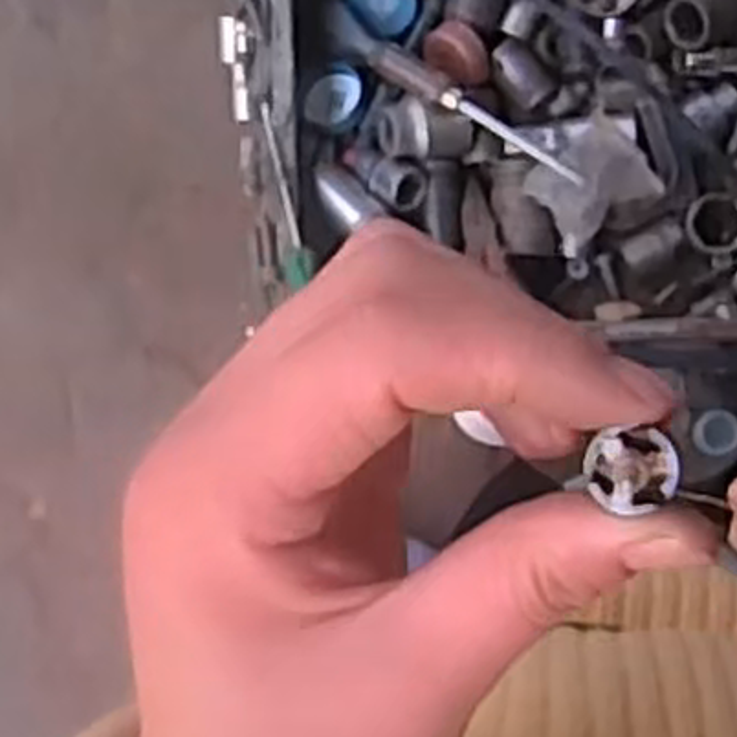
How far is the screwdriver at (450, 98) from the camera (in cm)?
72.8
